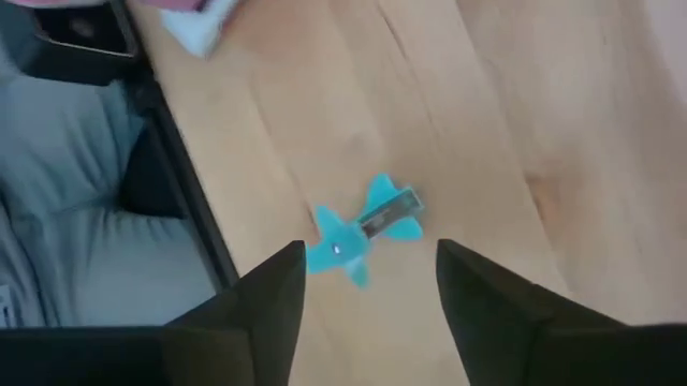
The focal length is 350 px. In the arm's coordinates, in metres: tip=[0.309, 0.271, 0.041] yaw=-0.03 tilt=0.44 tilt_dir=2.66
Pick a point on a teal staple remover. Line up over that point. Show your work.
Teal staple remover: at (363, 229)
Going straight down, the gripper lands at: (408, 220)
Error right in the picture ≈ -0.021 m
Error up in the picture ≈ -0.007 m
Picture right, in the arm's axes = (cos(yaw), sin(yaw)) = (cos(-0.03), sin(-0.03)) = (1.000, -0.030)
Picture up, in the arm's axes = (-sin(yaw), cos(yaw)) = (0.030, 1.000)
Move = error right × picture right + error up × picture up = -0.021 × (1.000, -0.030) + (-0.007) × (0.030, 1.000) = (-0.021, -0.006) m
New position = tip + move = (0.309, 0.271) + (-0.021, -0.006) = (0.288, 0.265) m
Length of the move = √((-0.021)² + (-0.006)²) = 0.022 m
Lined up to begin with (within 0.02 m)? 0.022 ≥ 0.02, so no
